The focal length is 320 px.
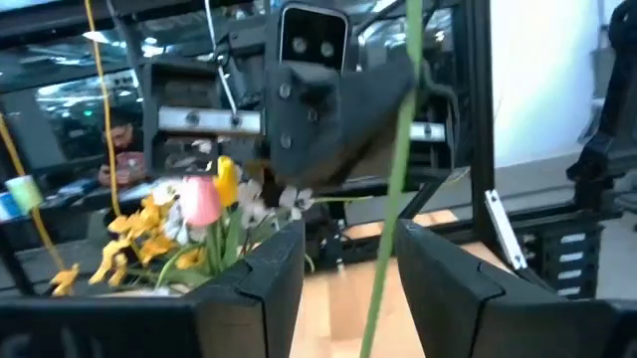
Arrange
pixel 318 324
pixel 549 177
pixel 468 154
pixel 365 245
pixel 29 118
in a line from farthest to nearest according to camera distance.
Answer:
pixel 29 118, pixel 549 177, pixel 365 245, pixel 468 154, pixel 318 324

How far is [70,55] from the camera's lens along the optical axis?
2946 mm

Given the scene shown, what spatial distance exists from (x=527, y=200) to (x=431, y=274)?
2.959 m

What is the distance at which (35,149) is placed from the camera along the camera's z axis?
3.129m

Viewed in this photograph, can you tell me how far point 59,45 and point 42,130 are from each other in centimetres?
84.3

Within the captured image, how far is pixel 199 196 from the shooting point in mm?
259

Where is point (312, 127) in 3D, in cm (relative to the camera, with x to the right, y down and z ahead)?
(-0.5, -2.7, 16.2)

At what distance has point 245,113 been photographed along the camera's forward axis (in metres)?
0.167

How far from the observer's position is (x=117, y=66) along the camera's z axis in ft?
9.654

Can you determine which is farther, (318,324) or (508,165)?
(508,165)

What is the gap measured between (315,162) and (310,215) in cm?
50.6

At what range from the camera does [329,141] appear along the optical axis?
15.2cm

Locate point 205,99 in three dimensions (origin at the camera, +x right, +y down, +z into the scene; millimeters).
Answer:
(-60, -42, 165)

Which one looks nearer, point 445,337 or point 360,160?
point 445,337

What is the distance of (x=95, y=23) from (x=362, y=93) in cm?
354.5

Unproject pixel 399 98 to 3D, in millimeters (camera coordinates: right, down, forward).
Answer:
(29, -31, 119)

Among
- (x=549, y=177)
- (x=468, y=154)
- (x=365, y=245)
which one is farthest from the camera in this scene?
(x=549, y=177)

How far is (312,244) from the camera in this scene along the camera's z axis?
2.209ft

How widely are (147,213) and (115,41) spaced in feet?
10.891

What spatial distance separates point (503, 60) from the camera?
2.822 meters

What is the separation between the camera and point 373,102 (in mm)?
128

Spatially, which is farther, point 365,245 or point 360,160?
point 365,245

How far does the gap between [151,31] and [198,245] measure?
10.706 ft
